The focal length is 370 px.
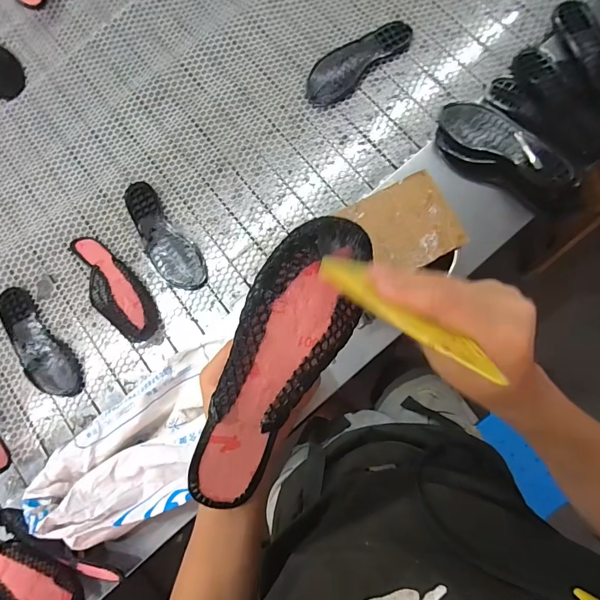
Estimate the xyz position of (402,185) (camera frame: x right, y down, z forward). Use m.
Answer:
(0.176, -0.197, 0.642)

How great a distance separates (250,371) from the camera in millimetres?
285

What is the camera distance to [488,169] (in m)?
0.708

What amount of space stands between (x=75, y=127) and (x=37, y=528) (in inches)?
30.92

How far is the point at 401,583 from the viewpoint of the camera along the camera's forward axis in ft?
0.874

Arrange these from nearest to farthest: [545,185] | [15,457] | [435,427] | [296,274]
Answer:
[296,274] → [435,427] → [545,185] → [15,457]

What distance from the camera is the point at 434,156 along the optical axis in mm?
742

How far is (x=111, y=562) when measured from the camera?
25.95 inches

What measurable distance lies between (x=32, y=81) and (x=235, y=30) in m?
0.485

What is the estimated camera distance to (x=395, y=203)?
24.95 inches

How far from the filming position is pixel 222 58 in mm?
844

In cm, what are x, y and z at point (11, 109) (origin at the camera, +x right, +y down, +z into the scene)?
(-66.2, -43.6, 85.7)

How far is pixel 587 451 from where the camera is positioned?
26.7 centimetres

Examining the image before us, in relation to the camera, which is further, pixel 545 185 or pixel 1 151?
pixel 1 151

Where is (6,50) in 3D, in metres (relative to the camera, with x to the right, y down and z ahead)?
(-0.687, -0.585, 0.876)

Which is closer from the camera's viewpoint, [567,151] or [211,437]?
[211,437]

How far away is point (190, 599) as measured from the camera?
32.8cm

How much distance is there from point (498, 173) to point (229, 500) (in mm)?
703

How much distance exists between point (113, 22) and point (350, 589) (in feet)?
3.766

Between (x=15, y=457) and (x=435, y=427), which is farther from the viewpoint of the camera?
(x=15, y=457)

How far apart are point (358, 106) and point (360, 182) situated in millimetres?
176

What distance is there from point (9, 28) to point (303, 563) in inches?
49.10

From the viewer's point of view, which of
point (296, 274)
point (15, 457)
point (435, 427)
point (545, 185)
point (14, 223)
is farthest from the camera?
point (14, 223)
